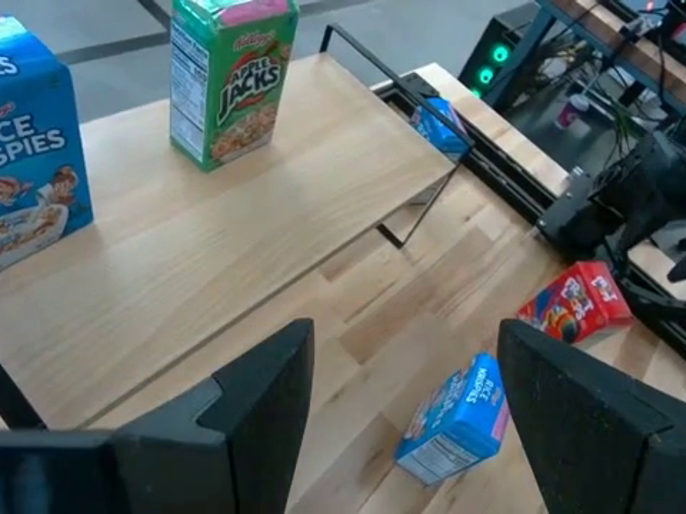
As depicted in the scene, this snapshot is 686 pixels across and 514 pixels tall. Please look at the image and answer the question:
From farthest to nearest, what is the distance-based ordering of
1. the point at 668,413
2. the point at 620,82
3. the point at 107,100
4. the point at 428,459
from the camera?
1. the point at 620,82
2. the point at 107,100
3. the point at 428,459
4. the point at 668,413

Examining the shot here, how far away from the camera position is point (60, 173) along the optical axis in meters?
0.265

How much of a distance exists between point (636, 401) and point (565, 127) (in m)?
2.530

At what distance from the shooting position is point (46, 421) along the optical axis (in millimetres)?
246

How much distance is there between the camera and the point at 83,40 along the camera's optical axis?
6.165 ft

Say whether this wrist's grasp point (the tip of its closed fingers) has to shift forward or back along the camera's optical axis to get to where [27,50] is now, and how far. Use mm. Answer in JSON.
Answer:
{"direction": "forward", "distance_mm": 108}

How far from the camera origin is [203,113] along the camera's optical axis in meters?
0.324

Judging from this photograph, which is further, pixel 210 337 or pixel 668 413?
pixel 210 337

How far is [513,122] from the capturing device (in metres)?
2.125

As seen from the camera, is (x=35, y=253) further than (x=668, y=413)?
Yes

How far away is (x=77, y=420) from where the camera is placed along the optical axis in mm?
251

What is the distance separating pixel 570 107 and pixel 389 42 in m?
1.094

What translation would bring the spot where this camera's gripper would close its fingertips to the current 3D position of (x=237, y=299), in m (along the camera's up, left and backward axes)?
(-0.009, 0.087, -0.210)

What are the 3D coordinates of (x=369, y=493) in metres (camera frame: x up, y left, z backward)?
(-0.212, -0.024, -0.411)

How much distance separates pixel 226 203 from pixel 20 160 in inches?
5.50

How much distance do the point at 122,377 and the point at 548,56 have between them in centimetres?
223.6

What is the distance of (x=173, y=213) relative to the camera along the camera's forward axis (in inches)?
13.41

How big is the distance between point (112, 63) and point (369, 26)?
1419 mm

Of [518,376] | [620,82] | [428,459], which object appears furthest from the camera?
[620,82]

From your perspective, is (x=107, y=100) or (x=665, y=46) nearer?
(x=665, y=46)

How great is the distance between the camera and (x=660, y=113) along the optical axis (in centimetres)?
240.4

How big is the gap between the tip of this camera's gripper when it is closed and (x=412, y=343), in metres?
0.416

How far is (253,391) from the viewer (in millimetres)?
70

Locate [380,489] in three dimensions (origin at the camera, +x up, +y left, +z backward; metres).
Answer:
(-0.211, -0.035, -0.415)

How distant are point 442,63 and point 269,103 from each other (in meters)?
2.568

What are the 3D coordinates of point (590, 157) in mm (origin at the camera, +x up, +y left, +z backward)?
(495, -1237, -2230)

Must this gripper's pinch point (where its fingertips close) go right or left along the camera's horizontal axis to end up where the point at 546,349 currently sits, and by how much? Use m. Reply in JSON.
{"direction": "right", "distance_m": 0.022}
